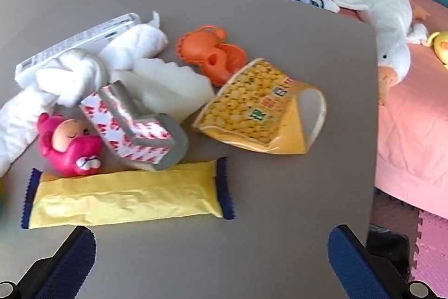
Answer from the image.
Question: teleop here, will the yellow wrapper at pixel [262, 111] fit between the pads at 48mm open? (Y/N)
Answer: N

Question: Estimate the distance between the camera and the yellow wrapper at pixel [262, 111].
Answer: 221mm

